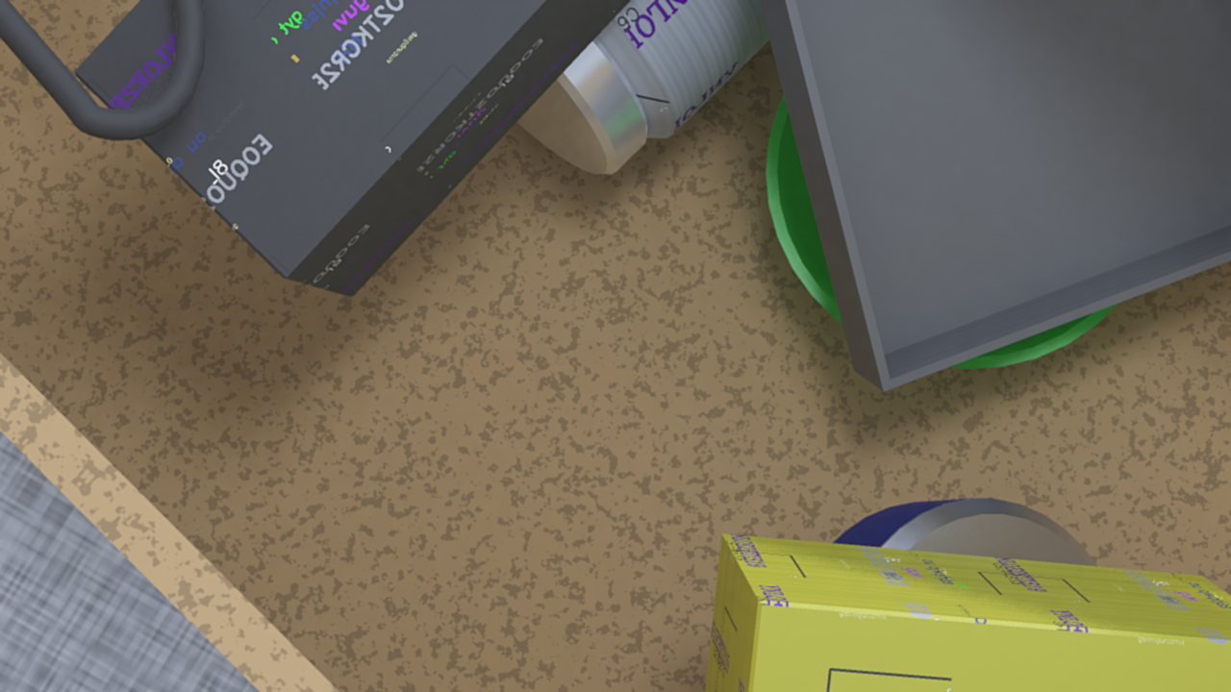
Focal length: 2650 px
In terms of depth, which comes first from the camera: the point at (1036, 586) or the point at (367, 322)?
The point at (1036, 586)
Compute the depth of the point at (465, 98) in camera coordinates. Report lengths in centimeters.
60 centimeters
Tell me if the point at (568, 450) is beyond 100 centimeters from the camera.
No
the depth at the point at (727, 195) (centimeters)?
74 centimeters
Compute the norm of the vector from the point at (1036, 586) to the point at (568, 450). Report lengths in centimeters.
17 centimeters
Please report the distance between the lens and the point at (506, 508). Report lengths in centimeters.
72 centimeters
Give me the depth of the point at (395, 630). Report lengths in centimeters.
71 centimeters
